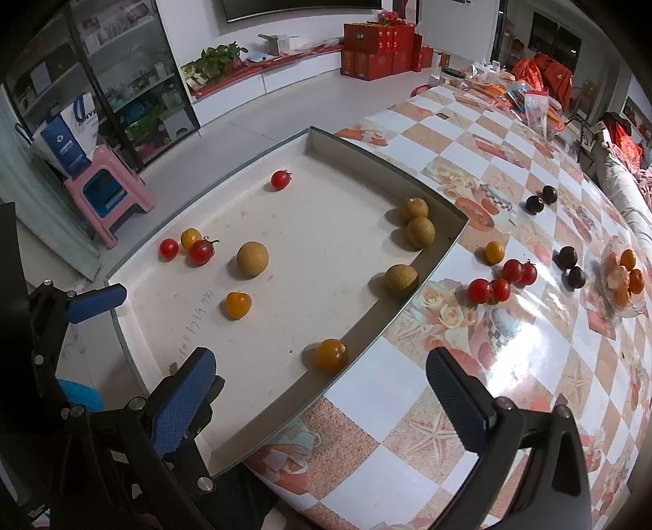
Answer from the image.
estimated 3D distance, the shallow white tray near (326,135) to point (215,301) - 215 mm
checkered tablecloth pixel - (422,425)
